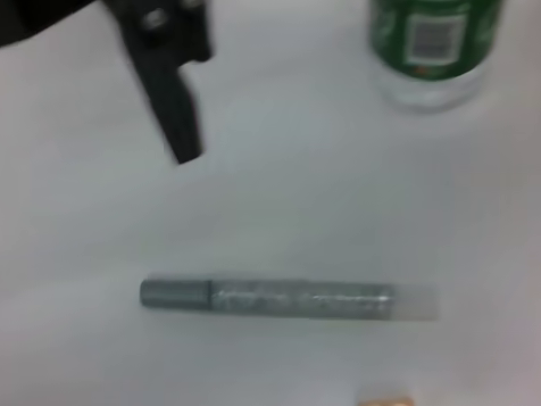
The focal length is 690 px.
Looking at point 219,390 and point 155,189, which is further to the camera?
point 155,189

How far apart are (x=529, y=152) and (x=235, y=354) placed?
16.5cm

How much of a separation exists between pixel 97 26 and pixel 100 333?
0.584ft

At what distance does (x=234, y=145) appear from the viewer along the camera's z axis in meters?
0.347

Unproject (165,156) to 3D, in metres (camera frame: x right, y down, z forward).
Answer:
(-0.053, -0.024, 0.348)

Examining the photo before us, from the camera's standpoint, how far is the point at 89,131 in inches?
14.12

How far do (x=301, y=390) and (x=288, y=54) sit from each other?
0.581ft

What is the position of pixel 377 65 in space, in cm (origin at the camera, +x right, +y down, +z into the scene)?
(5.1, -6.5, 33.2)

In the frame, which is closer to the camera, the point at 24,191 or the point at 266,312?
the point at 266,312

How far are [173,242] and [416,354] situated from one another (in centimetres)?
12.2

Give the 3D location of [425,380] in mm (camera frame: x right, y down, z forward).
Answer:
(65, 74, 289)

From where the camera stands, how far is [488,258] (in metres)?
0.309

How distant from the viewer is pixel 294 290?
0.301 meters

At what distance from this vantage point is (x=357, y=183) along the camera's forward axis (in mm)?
331

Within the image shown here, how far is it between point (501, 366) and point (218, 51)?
8.34 inches

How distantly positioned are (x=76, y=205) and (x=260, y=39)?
0.133m

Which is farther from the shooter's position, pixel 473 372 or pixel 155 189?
pixel 155 189

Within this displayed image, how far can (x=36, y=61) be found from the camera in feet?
1.253

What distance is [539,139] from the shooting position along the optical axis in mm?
333

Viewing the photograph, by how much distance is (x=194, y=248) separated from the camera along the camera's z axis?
1.063 ft

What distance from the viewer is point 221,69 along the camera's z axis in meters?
0.369
